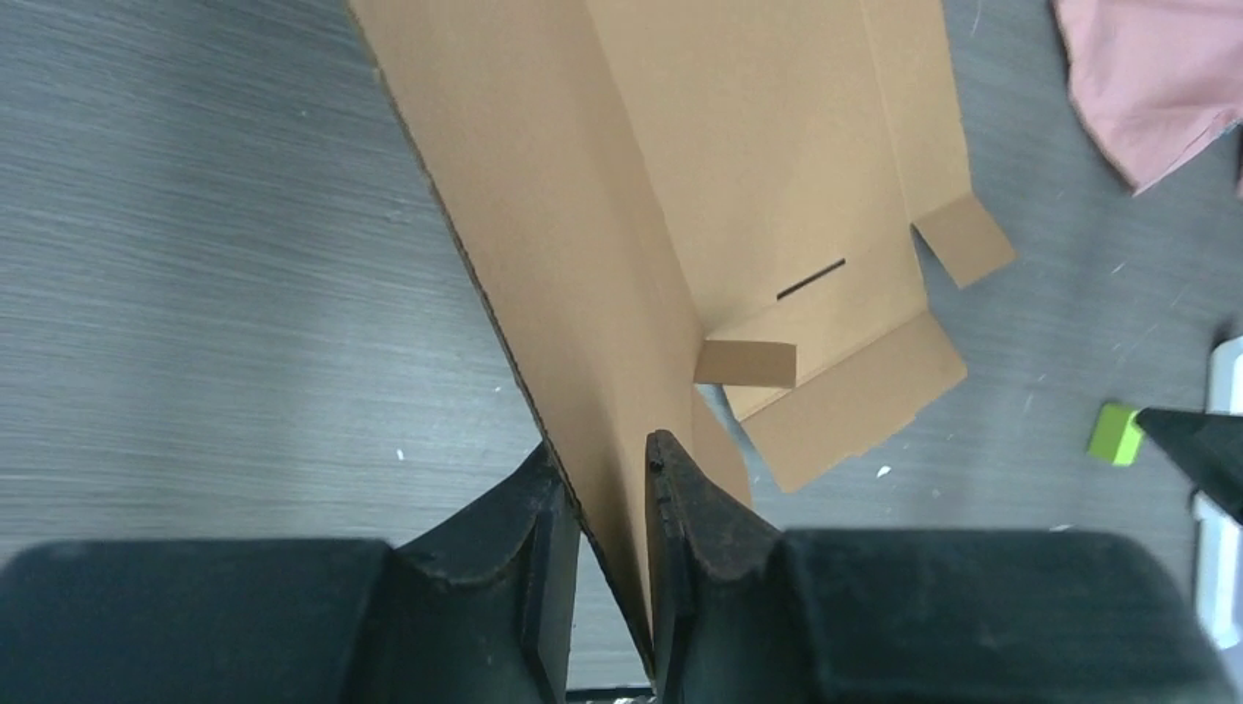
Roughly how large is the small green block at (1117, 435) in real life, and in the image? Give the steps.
Real size ≈ 5.1 cm
Endpoints: (1109, 461), (1127, 407)
Apparent size = √((1127 − 1109)² + (461 − 407)²) = 57 px
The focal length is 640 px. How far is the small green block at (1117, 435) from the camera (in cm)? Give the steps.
Distance = focal length × real size ÷ apparent size = 640 × 5.1 ÷ 57 = 57.3 cm
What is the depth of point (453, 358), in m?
0.375
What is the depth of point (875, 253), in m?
0.446
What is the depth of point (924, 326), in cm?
48.2
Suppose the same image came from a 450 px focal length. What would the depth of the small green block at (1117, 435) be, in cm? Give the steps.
Distance = focal length × real size ÷ apparent size = 450 × 5.1 ÷ 57 = 40.3 cm
